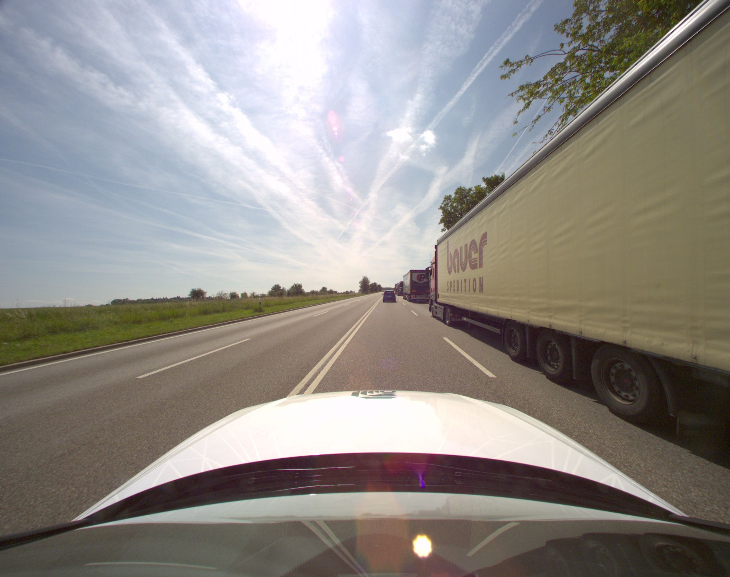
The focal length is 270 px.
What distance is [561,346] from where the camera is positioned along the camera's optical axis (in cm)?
432

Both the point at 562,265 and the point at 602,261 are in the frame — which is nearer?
the point at 602,261

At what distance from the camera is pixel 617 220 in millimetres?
3164

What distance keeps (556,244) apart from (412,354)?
373 cm

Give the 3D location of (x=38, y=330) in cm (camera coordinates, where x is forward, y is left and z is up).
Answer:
(817, 993, -127)

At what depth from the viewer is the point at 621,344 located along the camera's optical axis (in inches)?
124

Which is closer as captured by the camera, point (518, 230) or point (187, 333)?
point (518, 230)

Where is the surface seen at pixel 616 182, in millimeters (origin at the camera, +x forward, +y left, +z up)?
(3190, -2874, 1207)

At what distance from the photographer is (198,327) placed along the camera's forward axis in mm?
11680

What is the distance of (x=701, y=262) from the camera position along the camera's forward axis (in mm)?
2334

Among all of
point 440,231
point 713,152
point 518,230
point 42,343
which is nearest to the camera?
point 713,152

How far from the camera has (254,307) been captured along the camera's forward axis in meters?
18.2

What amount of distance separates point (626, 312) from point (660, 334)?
1.37ft

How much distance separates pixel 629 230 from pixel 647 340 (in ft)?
3.86

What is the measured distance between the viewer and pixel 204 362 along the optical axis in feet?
19.8

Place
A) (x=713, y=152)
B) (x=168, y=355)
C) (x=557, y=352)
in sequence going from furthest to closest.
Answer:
(x=168, y=355)
(x=557, y=352)
(x=713, y=152)

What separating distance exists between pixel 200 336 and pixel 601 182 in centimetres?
1145

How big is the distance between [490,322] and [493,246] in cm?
336

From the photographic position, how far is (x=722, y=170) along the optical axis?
85.9 inches

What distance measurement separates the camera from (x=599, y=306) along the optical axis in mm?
3435

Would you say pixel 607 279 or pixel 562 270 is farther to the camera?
pixel 562 270

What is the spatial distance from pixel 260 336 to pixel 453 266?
296 inches

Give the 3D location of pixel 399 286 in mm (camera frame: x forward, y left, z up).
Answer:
(73909, -7978, 155)
